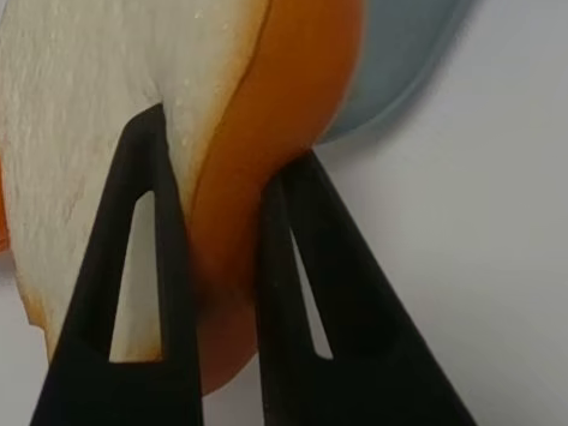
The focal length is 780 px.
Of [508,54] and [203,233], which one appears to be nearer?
[203,233]

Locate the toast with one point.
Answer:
[145, 12]

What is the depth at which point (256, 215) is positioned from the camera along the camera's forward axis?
4.07 inches

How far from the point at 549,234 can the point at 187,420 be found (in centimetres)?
15.3

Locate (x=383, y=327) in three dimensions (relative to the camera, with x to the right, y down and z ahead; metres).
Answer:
(0.010, 0.012, 0.086)

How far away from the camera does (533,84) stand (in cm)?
20.9

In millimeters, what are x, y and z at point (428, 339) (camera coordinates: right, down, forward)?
(37, 33, 225)

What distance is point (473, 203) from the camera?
8.55 inches

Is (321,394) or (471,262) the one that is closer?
(321,394)

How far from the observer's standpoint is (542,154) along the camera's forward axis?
0.685ft

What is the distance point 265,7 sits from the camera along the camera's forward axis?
0.089 metres

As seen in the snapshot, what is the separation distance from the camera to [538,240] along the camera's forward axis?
0.210m

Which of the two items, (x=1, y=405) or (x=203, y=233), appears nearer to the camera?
(x=203, y=233)

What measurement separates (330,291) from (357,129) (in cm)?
14.3

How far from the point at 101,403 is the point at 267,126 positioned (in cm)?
3.9

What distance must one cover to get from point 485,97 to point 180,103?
0.429ft

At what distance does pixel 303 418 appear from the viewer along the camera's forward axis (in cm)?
7.7

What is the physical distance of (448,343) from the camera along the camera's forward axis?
222 mm
